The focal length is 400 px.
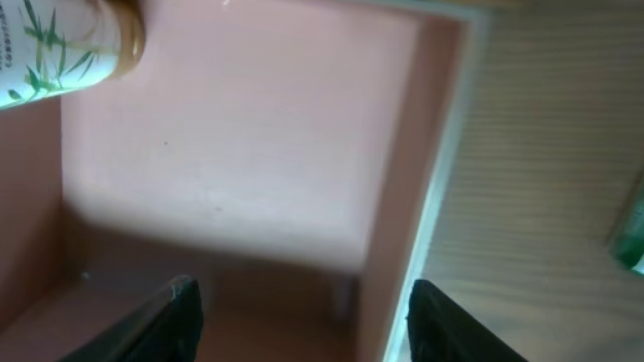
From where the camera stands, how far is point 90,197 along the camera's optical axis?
0.772 ft

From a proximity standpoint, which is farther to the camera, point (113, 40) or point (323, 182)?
point (323, 182)

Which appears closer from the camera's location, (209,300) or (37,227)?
(37,227)

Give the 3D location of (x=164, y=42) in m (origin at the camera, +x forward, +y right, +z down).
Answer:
(0.205, -0.083, -0.073)

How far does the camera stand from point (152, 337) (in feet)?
0.223

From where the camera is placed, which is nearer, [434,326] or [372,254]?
[434,326]

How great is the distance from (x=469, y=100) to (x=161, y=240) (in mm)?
194

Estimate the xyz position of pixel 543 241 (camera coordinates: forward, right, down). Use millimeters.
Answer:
(235, 125, 34)

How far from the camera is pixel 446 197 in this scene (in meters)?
0.229

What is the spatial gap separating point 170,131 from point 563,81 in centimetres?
20.8

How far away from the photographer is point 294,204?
233 mm

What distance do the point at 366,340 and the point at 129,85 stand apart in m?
0.187

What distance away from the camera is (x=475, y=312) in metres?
0.253

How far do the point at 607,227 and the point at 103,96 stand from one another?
0.945 ft

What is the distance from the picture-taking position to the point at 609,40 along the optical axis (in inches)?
7.84

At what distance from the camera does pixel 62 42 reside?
13.7 cm

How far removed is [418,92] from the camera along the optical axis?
19.9 centimetres

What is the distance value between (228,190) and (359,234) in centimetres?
8.0

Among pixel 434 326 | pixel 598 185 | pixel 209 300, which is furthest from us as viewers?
pixel 209 300

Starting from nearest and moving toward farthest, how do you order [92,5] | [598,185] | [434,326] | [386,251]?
[434,326]
[92,5]
[386,251]
[598,185]

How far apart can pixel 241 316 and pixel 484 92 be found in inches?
7.56

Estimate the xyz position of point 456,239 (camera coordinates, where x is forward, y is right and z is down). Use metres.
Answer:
(0.237, 0.077, 0.033)

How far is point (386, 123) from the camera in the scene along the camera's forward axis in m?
0.215
